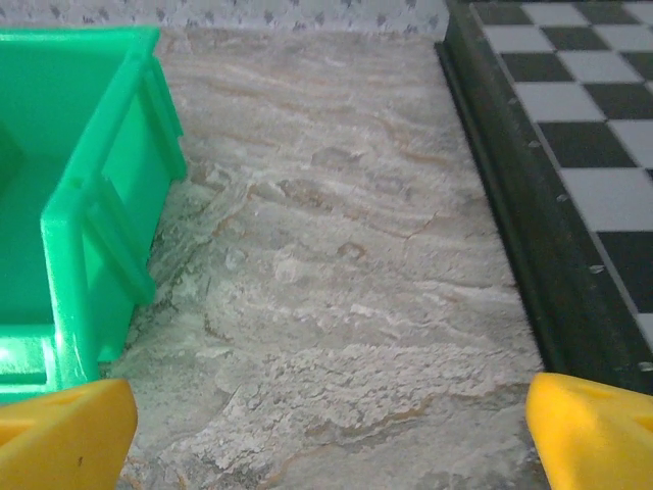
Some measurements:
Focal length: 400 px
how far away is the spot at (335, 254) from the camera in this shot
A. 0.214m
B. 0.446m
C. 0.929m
A
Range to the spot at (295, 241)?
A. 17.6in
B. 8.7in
B
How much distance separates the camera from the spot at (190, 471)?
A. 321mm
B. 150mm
B
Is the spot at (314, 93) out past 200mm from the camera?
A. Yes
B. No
A
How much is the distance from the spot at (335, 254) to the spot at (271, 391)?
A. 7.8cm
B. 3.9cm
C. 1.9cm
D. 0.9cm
A
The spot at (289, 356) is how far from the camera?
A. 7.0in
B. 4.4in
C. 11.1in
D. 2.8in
A
